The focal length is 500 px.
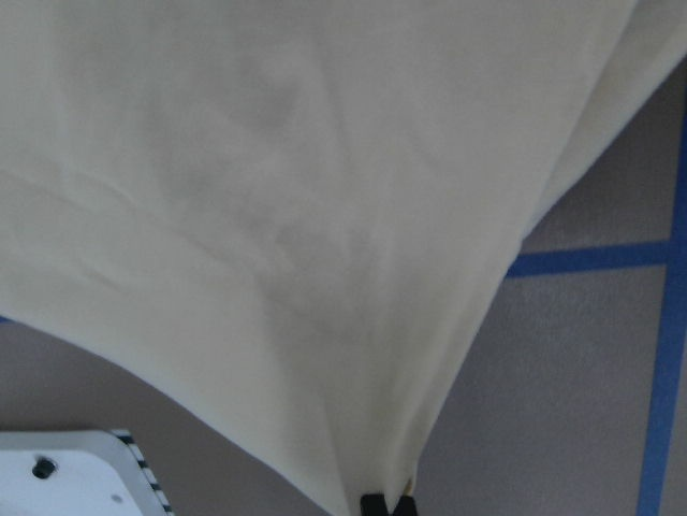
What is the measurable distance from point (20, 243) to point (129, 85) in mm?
87

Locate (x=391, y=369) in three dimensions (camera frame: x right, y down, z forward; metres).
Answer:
(0.017, 0.041, 0.182)

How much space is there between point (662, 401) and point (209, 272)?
20.1 centimetres

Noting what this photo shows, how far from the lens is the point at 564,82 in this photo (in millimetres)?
157

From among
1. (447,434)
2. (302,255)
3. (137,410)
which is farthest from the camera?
(137,410)

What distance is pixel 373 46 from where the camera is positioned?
0.163 metres

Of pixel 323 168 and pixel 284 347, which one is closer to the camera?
pixel 323 168

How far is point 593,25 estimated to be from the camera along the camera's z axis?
0.493 feet

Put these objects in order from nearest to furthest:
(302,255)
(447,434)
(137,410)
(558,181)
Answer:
(558,181) < (302,255) < (447,434) < (137,410)

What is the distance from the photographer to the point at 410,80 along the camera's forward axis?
0.544ft

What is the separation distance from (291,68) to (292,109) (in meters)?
0.013

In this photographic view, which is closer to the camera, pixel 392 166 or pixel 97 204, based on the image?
pixel 392 166

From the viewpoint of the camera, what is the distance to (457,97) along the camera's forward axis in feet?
0.541

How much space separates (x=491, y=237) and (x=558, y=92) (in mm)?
50

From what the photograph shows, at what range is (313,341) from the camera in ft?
0.654

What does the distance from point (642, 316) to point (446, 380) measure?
88mm

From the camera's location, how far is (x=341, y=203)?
7.16 inches

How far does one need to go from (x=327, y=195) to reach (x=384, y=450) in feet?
0.299

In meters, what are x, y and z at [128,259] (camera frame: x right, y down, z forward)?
(-0.090, 0.001, 0.207)

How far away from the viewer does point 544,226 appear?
0.606 ft

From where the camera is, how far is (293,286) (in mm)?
199

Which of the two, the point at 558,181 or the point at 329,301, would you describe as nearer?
the point at 558,181

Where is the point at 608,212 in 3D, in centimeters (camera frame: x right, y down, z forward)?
(9.5, -1.6, 17.9)
